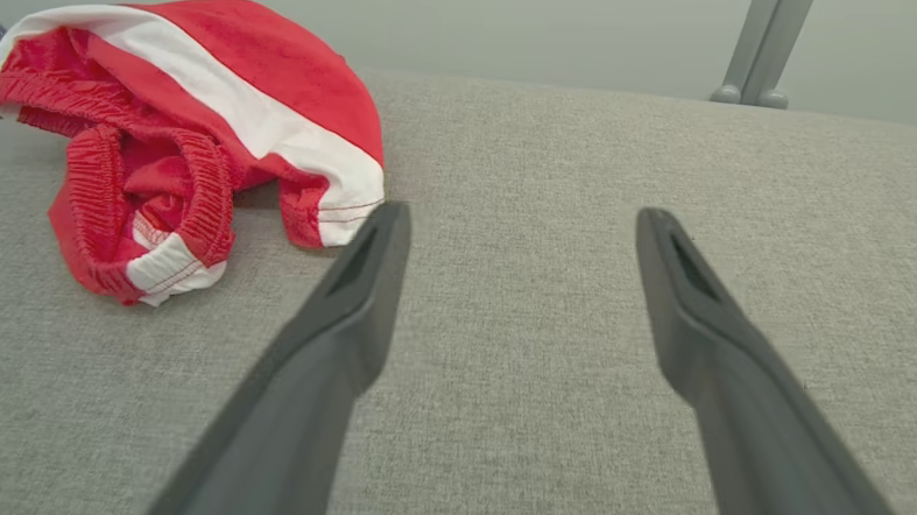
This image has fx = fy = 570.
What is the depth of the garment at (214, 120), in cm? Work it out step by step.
Actual size ≈ 13.5 cm
Edges: (67, 168), (354, 75)
Apparent size = √((354 - 67)² + (168 - 75)²) = 302 px
Depth = focal length × actual size / apparent size = 570 × 13.5 / 302 = 25.5 cm
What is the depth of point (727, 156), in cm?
35.3
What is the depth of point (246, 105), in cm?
28.9
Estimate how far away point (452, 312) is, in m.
0.238
